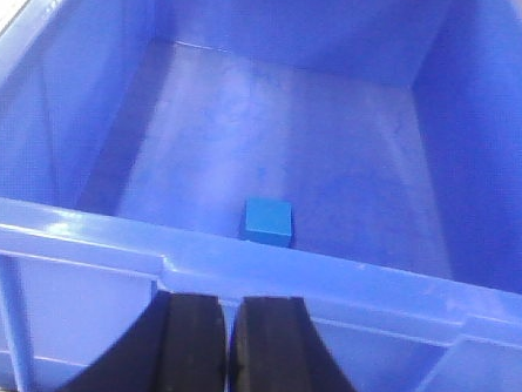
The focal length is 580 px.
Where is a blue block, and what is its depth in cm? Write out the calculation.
Pixel: (266, 224)
Opposite edges: (244, 217), (291, 225)
Size in the image = sqrt((291 - 244)^2 + (225 - 217)^2) = 48 px
True size ≈ 3.5 cm
Depth = focal length * true size / size in the image = 580 * 3.5 / 48 = 42.3 cm
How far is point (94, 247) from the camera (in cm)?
23.2
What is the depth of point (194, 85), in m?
0.612
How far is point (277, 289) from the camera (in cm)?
22.8
